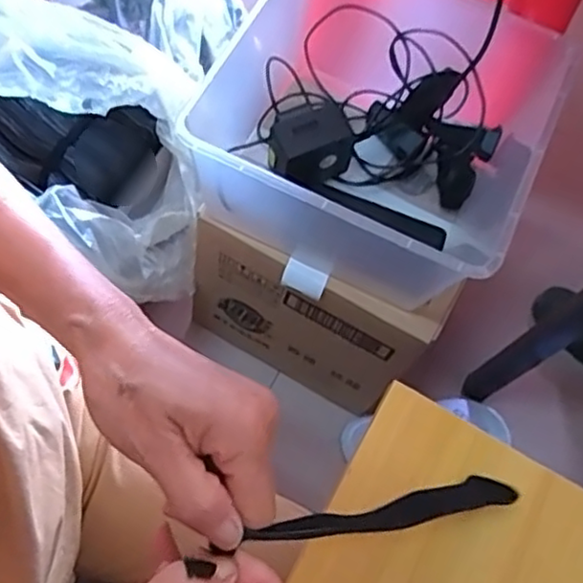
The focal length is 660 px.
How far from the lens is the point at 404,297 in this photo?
0.683 m

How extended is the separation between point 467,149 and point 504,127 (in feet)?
0.147

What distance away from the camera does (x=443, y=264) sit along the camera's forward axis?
553mm

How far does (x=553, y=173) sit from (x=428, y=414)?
110.8cm

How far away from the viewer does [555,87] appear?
2.334 ft

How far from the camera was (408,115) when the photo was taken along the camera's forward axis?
2.518ft

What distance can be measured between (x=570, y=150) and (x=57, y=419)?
1.214 m

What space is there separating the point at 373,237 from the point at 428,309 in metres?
0.151

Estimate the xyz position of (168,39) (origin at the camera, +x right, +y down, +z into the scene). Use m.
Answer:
(-0.147, -0.300, 0.783)

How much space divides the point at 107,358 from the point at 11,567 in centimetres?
15.6

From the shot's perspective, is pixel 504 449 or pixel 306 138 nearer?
pixel 504 449

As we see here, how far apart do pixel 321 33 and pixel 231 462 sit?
0.635 metres

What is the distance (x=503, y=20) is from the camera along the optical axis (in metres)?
0.691

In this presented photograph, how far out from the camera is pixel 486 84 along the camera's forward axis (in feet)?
2.390

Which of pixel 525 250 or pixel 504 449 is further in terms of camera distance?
pixel 525 250

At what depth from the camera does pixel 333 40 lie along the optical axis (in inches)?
30.44

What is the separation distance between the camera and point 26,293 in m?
0.298

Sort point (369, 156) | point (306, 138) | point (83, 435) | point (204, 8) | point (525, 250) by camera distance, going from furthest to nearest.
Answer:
point (525, 250) > point (204, 8) > point (369, 156) > point (306, 138) > point (83, 435)

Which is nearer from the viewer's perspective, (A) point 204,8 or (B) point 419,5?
(B) point 419,5

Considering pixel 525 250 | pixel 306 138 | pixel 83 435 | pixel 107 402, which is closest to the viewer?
pixel 107 402

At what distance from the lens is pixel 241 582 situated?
25.3 centimetres

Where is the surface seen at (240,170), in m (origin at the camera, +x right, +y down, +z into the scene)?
(-0.044, -0.102, 0.562)

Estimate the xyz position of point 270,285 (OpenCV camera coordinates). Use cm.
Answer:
(-2.5, -0.6, 75.4)
